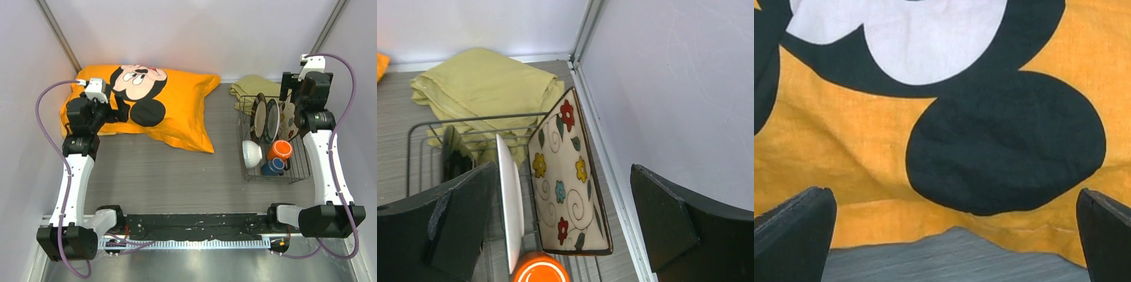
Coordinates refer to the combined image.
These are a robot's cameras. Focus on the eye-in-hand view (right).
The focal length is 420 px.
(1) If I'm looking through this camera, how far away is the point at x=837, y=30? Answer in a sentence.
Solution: The point at x=837, y=30 appears at a camera distance of 33.6 cm.
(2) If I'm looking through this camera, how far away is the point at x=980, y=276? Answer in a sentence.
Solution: The point at x=980, y=276 appears at a camera distance of 42.1 cm.
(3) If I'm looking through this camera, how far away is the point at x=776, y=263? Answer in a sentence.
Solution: The point at x=776, y=263 appears at a camera distance of 10.4 cm.
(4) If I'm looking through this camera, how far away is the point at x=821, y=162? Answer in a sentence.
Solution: The point at x=821, y=162 appears at a camera distance of 34.8 cm.
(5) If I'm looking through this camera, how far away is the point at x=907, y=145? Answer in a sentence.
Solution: The point at x=907, y=145 appears at a camera distance of 34.1 cm.
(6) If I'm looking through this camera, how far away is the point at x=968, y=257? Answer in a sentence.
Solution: The point at x=968, y=257 appears at a camera distance of 42.8 cm.
